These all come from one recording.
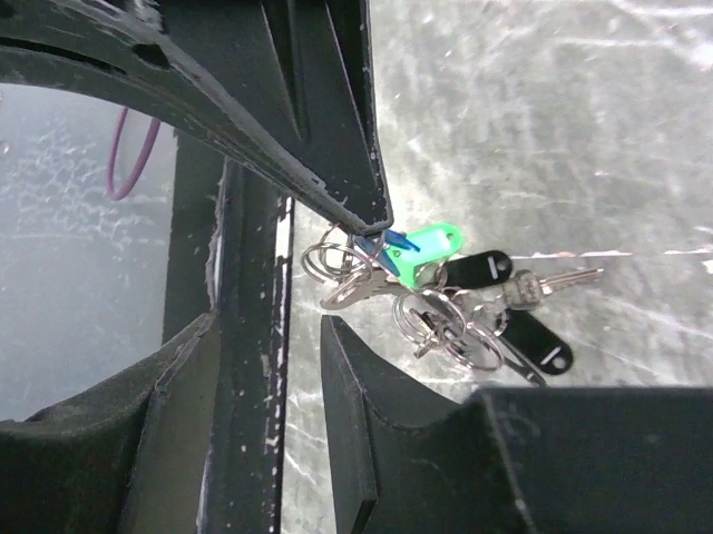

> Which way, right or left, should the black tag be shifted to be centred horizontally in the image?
Left
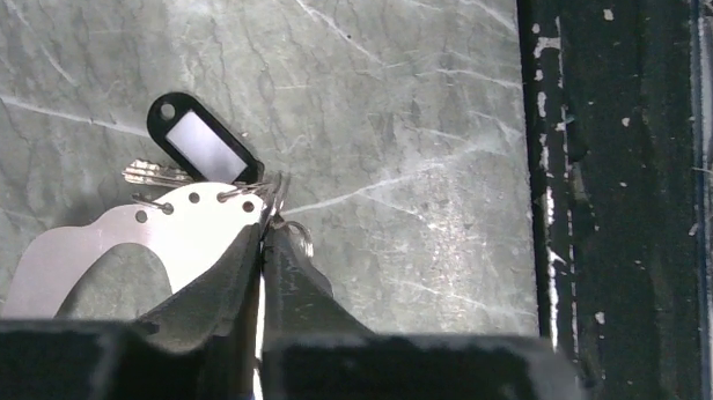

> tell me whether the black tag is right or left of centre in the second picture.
Left
